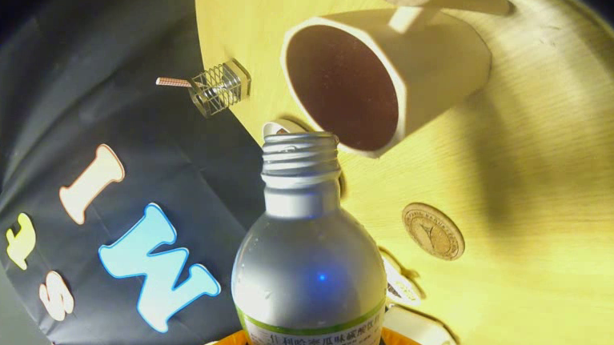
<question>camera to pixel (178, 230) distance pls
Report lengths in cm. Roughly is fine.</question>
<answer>65 cm from the camera.</answer>
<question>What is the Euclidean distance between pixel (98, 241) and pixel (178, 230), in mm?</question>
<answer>roughly 303 mm</answer>
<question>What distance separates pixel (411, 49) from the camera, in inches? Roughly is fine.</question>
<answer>That's 3 in.</answer>
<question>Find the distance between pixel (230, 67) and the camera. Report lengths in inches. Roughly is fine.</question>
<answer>Estimated at 17 in.</answer>
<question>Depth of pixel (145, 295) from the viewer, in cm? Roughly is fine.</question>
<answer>Looks like 58 cm.</answer>
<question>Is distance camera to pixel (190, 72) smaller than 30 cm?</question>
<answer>nope</answer>
